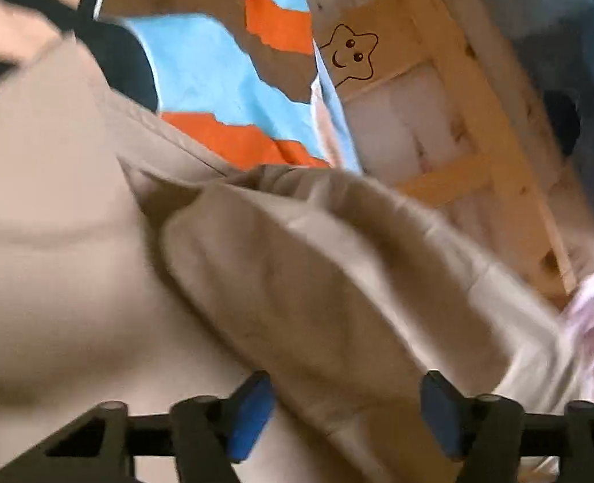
Question: For this photo, is the point at column 58, row 296 or the point at column 530, row 175 closer to the camera? Tell me briefly.
Answer: I'd say the point at column 58, row 296.

Question: From where this photo was taken, how far away is the point at column 462, row 98? [mm] Tell me briefly.
Answer: It's about 505 mm away.

Question: Can you tell me whether the point at column 98, row 288 or the point at column 140, row 134 is closer to the camera? Tell me briefly.
Answer: The point at column 98, row 288 is closer.

Question: How far does the point at column 159, row 221 lie from the point of view of this shot? [mm] Tell me briefly.
Answer: The point at column 159, row 221 sits about 226 mm away.

Question: Can you tell if the point at column 18, row 57 is more than 310 mm away from the camera? (yes/no)
Answer: No.

